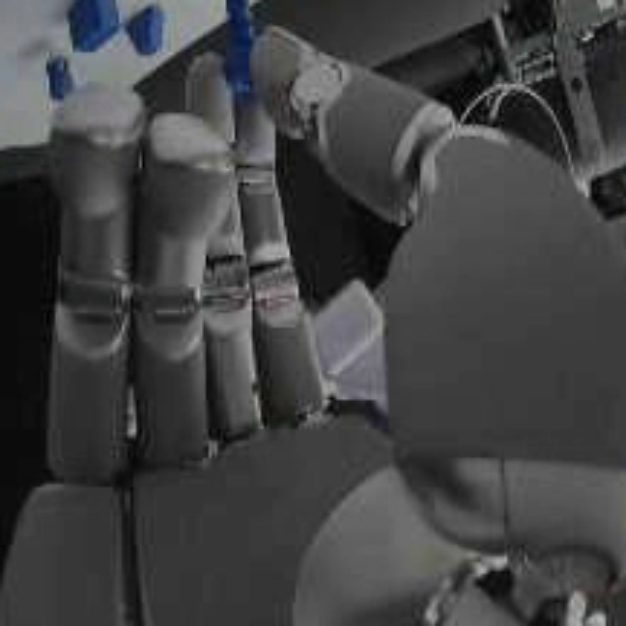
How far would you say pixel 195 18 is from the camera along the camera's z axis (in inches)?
8.13

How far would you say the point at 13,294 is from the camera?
37.4cm

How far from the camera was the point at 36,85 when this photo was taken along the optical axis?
0.190 m

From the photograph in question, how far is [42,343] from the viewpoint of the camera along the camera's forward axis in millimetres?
417

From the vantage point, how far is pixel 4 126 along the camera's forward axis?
217mm

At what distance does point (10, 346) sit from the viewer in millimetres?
371

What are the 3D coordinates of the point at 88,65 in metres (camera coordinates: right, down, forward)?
(-0.145, -0.117, 0.201)

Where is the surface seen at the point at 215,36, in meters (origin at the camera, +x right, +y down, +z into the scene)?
(-0.072, -0.155, 0.243)

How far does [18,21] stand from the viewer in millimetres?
125

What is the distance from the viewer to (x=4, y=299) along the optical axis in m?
0.362

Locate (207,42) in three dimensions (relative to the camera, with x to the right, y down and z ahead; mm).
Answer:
(-81, -156, 250)

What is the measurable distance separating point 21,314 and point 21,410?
88 mm

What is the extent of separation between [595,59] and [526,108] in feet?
0.986

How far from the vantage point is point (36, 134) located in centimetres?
26.3
